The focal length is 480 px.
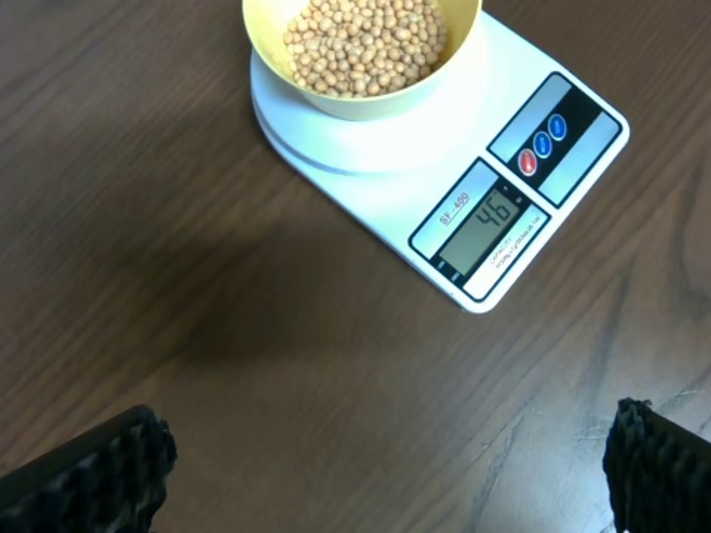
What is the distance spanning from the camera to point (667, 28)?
11.85 inches

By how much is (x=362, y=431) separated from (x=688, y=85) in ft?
0.976

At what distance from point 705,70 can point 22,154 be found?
1.493ft

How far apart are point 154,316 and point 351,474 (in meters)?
0.152

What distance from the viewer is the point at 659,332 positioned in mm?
264

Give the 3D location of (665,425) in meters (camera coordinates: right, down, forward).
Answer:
(0.055, 0.028, 0.081)

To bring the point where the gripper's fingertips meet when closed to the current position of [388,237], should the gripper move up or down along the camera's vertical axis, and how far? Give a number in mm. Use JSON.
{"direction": "up", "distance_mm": 50}

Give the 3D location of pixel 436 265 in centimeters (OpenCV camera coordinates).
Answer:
(4.6, 0.0, 27.0)

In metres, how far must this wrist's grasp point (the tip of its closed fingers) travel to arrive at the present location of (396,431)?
0.188

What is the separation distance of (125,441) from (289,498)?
0.684ft

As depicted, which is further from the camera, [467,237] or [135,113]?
[135,113]

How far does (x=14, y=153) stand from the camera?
340 mm

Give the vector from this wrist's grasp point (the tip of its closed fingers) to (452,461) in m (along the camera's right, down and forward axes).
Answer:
(0.048, 0.075, 0.170)

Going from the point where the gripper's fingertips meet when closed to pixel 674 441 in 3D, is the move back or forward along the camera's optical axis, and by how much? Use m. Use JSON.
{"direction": "back", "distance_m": 0.018}

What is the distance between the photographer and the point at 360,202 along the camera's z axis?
278mm

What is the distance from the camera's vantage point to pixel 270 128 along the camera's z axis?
284 mm

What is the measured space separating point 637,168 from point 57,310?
1.222 feet

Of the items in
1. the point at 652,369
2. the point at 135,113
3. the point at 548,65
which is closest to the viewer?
the point at 652,369

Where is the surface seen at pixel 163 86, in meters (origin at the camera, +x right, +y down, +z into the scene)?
(-0.130, -0.123, 0.337)

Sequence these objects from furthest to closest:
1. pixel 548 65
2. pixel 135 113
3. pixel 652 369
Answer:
pixel 135 113
pixel 548 65
pixel 652 369

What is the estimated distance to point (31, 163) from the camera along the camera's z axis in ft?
1.104

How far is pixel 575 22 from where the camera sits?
0.310 m

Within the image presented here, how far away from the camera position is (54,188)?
0.331 meters

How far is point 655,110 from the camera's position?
0.955ft

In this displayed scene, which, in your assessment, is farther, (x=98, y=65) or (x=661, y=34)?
(x=98, y=65)

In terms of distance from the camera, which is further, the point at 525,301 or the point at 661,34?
the point at 661,34

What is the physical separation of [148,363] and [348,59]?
213 millimetres
